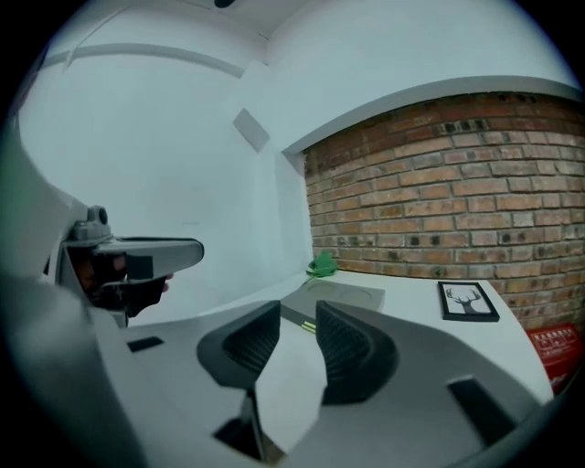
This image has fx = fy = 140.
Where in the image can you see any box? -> 344,297
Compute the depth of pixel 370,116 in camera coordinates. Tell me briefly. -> 43.2 centimeters from the camera.
